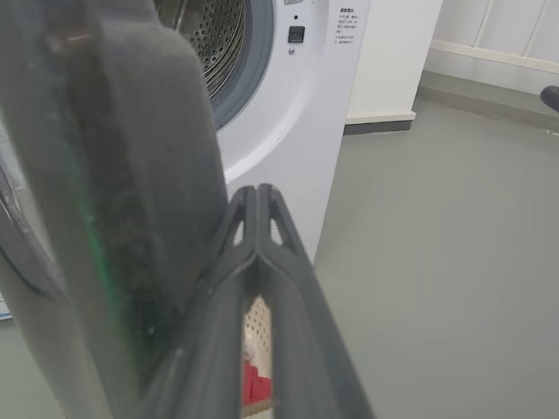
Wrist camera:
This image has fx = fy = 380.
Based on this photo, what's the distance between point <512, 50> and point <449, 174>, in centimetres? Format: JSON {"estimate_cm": 98.2}
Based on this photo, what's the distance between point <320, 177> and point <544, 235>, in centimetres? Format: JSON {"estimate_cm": 70.9}
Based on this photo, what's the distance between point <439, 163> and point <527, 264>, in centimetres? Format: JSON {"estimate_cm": 44.9}
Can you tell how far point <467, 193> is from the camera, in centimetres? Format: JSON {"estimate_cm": 111.8}
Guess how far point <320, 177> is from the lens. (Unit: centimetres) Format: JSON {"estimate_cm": 64.5}
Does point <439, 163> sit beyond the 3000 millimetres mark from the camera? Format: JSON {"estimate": false}
